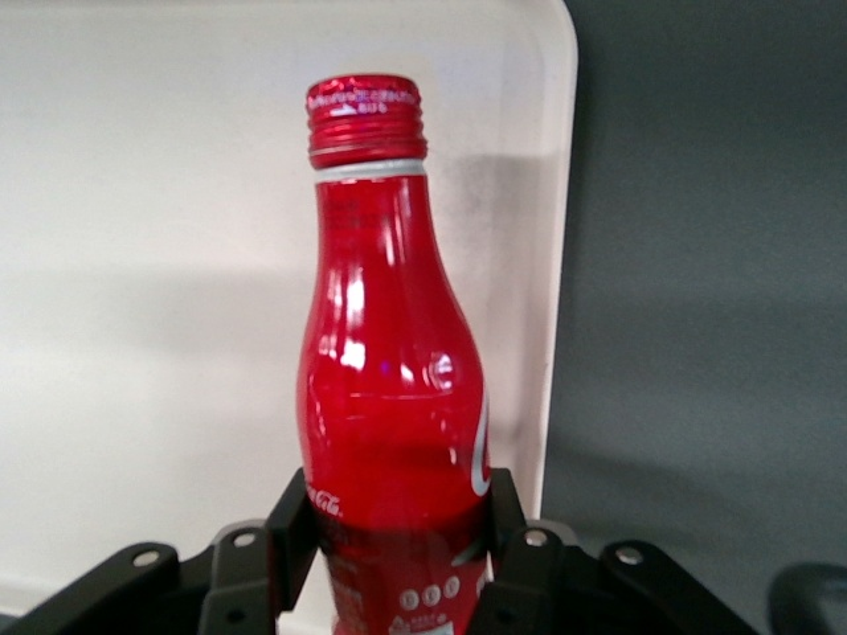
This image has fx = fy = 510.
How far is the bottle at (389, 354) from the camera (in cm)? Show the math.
Actual size ≈ 4.1 cm
Opposite edges: (301, 358), (477, 352)
Size in the image = √((477 - 301)² + (358 - 352)²) = 176 px
Distance = focal length × actual size / size in the image = 510 × 4.1 / 176 = 11.9 cm
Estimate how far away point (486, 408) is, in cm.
12.3
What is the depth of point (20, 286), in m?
0.231
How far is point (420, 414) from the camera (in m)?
0.109
